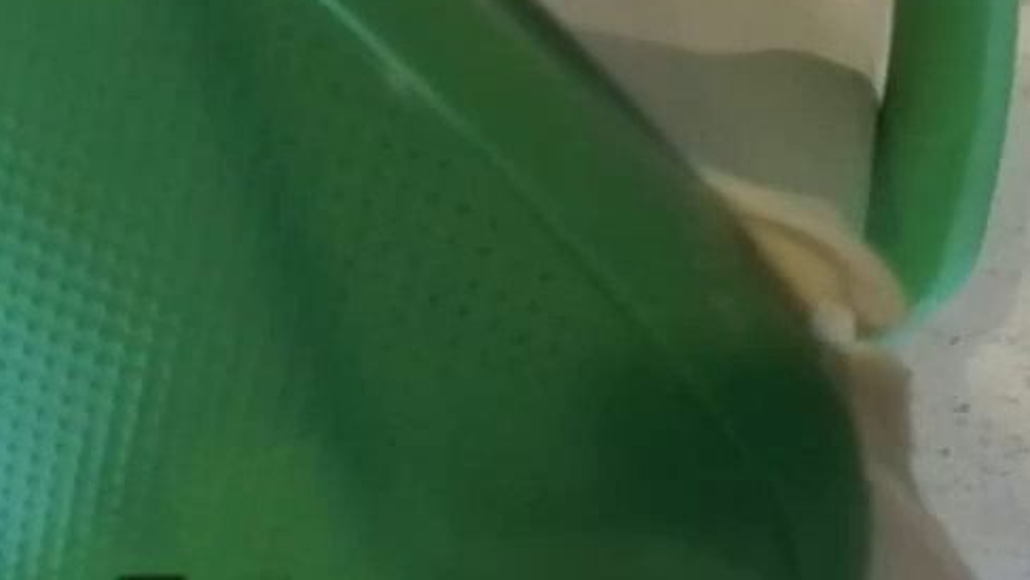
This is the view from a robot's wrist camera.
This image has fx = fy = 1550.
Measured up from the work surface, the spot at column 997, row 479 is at 0.0 inches.
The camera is 14.6 inches above the work surface.
